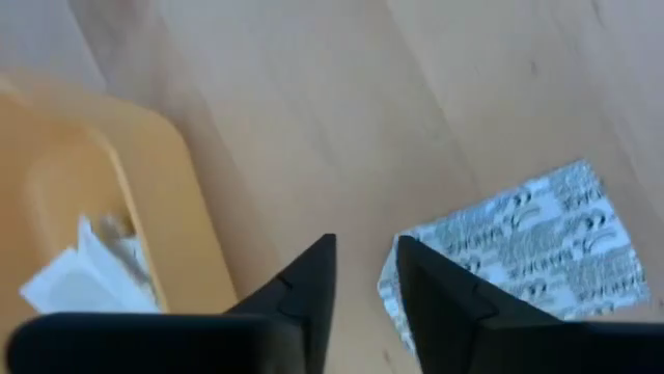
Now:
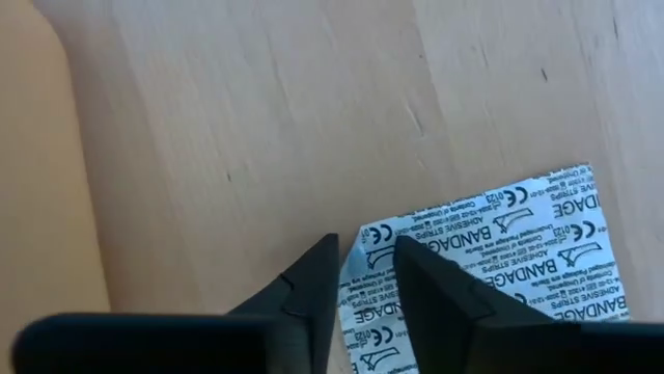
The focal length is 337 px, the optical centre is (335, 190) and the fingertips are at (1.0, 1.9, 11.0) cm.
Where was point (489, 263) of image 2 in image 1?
[506, 257]
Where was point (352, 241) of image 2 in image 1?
[389, 246]
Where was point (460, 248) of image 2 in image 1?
[477, 247]
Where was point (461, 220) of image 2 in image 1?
[475, 222]
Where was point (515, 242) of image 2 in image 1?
[527, 237]
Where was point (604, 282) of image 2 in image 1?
[621, 262]
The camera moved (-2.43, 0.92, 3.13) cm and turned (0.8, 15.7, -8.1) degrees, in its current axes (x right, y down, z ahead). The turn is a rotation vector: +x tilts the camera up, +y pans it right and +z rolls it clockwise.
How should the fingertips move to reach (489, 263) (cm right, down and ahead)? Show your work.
In image 1: (506, 257)
Lens distortion: small
Without the rotation = (506, 257) rotated by (-0.8, -15.7, 8.1) degrees = (392, 271)
Parallax in x = 392 - 489 = -97 px
Pixels from centre = 392 - 335 = 57 px
Depth = (focal length · move right - pixels from centre · move ahead) / parallax = (337 · (-2.43) - 57 · 3.13) / (-97) = (-818.91 - 178.41) / (-97) = -997.32 / (-97) = 10.3 cm
Right of the camera = (x - centre x) · depth / focal length = (489 - 335) · 10.3 / 337 = 4.7 cm
Down from the camera = (y - centre y) · depth / focal length = (263 - 190) · 10.3 / 337 = 2.2 cm
Offset = (right, down, depth) - fingertips = (4.7, 2.2, 10.3) - (1.0, 1.9, 11.0) = (3.7, 0.3, -0.7) cm
Would closing now pinch that exact spot? maybe
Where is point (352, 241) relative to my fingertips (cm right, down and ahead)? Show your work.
In image 1: (389, 246)
Lens distortion: small
Without the rotation = (389, 246) rotated by (-0.8, -15.7, 8.1) degrees = (288, 251)
Parallax in x = 288 - 352 = -64 px
Pixels from centre = 288 - 335 = -47 px
Depth = (focal length · move right - pixels from centre · move ahead) / parallax = (337 · (-2.43) - (-47) · 3.13) / (-64) = (-818.91 - (-147.11)) / (-64) = -671.8 / (-64) = 10.5 cm
Right of the camera = (x - centre x) · depth / focal length = (352 - 335) · 10.5 / 337 = 0.5 cm
Down from the camera = (y - centre y) · depth / focal length = (241 - 190) · 10.5 / 337 = 1.6 cm
Offset = (right, down, depth) - fingertips = (0.5, 1.6, 10.5) - (1.0, 1.9, 11.0) = (-0.5, -0.3, -0.5) cm
Would closing now pinch that exact spot? yes
